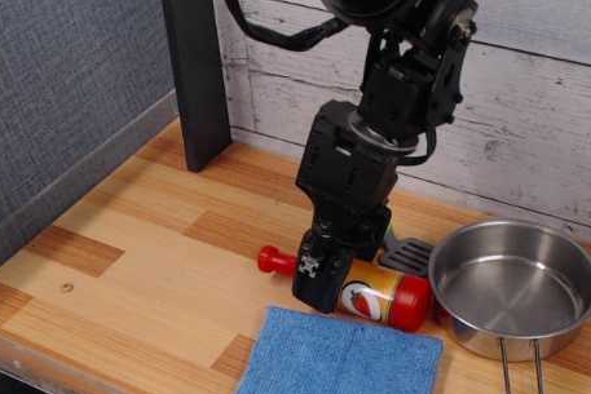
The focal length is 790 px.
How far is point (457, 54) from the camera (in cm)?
38.8
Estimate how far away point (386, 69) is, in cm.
39.7
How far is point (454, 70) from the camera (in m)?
0.40
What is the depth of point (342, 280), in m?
0.44
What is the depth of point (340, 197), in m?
0.44
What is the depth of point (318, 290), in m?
0.45
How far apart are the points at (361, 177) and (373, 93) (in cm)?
4.5
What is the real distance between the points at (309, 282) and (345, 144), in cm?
8.3
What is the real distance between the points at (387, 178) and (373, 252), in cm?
6.5
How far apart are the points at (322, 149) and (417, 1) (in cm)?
10.1
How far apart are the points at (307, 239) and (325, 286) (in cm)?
3.4
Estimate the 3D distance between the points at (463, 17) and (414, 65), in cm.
3.8
